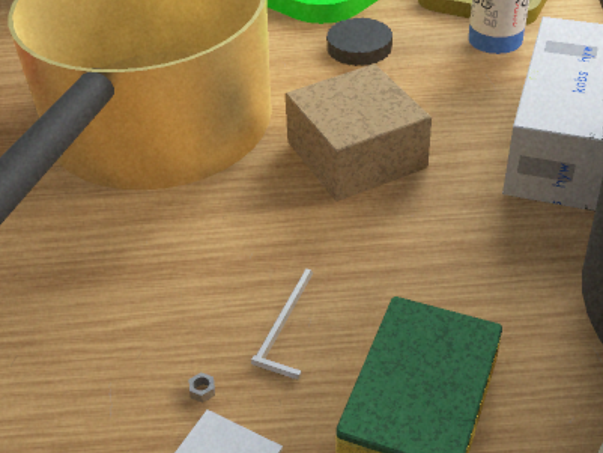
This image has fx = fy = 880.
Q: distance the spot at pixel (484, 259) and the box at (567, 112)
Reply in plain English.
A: I'd say 103 millimeters.
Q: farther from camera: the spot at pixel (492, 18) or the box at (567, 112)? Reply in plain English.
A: The spot at pixel (492, 18) lies farther out.
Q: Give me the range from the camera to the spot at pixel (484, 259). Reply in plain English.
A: Looks like 529 millimeters.
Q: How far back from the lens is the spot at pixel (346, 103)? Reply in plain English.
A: Somewhere near 575 millimeters.
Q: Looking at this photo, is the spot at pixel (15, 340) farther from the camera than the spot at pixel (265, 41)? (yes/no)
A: No
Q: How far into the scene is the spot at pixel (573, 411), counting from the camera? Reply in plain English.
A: About 451 millimeters from the camera.
